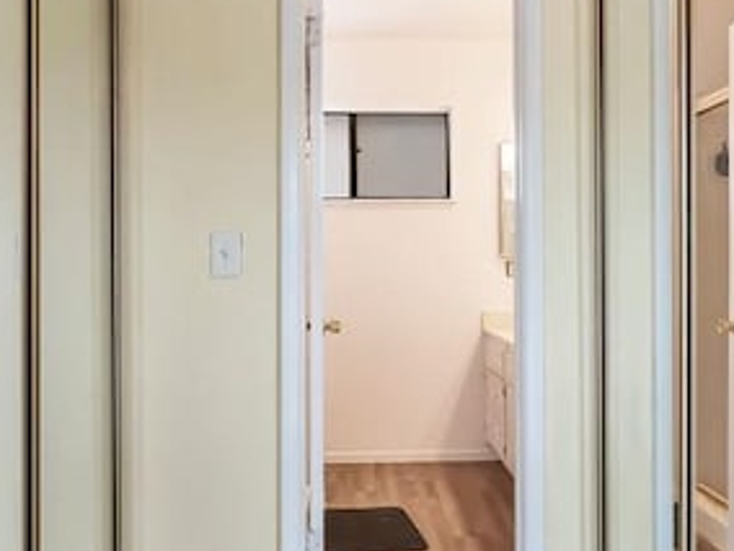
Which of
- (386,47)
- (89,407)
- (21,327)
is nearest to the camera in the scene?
(21,327)

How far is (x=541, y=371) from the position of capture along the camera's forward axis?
2092 millimetres

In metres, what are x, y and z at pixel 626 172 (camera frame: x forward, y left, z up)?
(1.89, -0.66, 0.26)

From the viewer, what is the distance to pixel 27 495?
1.46 meters

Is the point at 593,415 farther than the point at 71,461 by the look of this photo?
Yes

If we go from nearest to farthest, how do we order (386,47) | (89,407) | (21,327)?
(21,327)
(89,407)
(386,47)

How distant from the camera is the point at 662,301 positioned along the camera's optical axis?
1.68 metres

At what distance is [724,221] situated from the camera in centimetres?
139

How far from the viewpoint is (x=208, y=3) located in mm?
2091

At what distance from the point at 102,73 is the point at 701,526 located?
5.54 feet

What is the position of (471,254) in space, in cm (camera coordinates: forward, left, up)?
(438, -61, 12)

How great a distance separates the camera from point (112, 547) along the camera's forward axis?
1.95 metres

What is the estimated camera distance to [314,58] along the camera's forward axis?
7.22ft

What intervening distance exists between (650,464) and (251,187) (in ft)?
4.05

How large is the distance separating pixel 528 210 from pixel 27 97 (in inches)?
49.8

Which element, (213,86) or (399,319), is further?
(399,319)

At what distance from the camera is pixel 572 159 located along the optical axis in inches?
82.0

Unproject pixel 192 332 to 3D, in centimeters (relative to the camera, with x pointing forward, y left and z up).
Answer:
(210, 47, -15)

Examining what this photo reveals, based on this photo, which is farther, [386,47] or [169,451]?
[386,47]

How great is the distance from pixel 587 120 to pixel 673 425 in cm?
88

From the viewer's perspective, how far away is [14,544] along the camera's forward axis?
140cm

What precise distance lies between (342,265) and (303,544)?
2381 millimetres

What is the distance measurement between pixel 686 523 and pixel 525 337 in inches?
27.0
